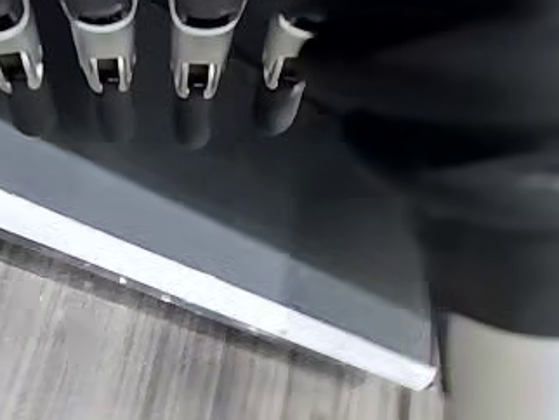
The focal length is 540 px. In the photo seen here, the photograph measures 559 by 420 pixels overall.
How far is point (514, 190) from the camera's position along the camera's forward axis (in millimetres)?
61

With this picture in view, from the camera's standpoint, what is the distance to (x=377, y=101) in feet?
0.217

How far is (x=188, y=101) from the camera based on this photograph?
183 millimetres

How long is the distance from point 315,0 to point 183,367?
0.656 metres

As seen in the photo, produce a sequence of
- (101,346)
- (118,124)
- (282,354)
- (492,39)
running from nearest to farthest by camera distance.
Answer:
1. (492,39)
2. (118,124)
3. (101,346)
4. (282,354)

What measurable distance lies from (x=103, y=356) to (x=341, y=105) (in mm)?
618

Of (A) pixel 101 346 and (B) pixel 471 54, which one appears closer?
(B) pixel 471 54

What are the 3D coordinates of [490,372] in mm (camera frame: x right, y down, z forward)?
(28, 22, 79)

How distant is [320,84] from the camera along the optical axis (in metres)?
0.071

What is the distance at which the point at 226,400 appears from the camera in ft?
2.261

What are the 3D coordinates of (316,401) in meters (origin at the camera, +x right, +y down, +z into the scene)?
(0.051, 0.269, 0.759)

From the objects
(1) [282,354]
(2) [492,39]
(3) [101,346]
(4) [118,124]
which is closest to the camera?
(2) [492,39]

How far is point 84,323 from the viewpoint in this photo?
612 millimetres

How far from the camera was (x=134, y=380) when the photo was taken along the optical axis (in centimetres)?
63.0

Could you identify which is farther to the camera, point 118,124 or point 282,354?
point 282,354

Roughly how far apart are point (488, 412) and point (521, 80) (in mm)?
49

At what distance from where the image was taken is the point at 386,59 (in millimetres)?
61

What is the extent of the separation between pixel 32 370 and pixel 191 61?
53.9 cm

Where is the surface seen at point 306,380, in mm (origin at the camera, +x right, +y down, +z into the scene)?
(37, 239, 756)

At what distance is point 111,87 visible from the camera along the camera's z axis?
0.182 meters
